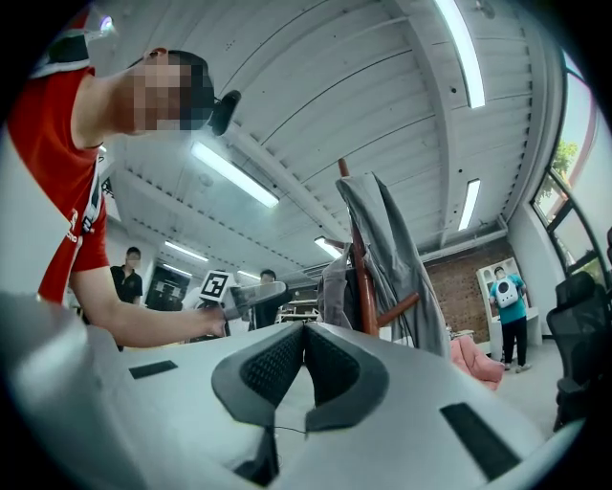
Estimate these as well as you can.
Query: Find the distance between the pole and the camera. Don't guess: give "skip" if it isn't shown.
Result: about 0.28 metres
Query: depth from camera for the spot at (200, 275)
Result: about 4.29 metres
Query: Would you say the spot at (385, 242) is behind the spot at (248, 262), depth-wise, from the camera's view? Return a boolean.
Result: false
